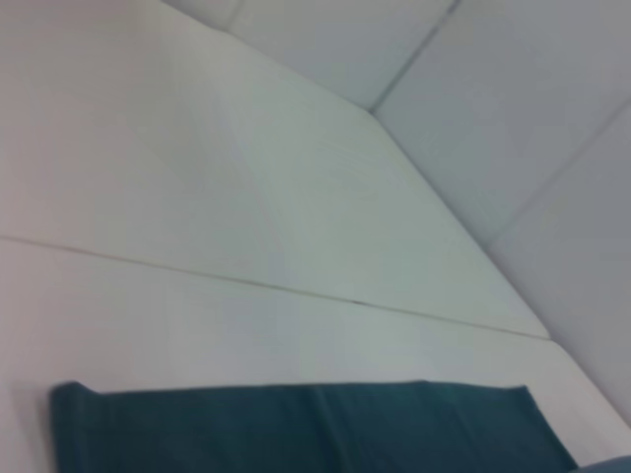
Range to the blue shirt at x=297, y=429?
approximately 38.8 centimeters

How far off is point x=246, y=132 from the blue shirt at x=297, y=429?
approximately 42.1 centimeters

How far are point x=290, y=288 and point x=509, y=133 from each other?
approximately 66.8 centimeters

What's the spatial distance between point x=618, y=230 and point x=550, y=29?
approximately 36.2 centimeters

dist point x=405, y=131 to point x=228, y=291?
approximately 80.9 centimeters

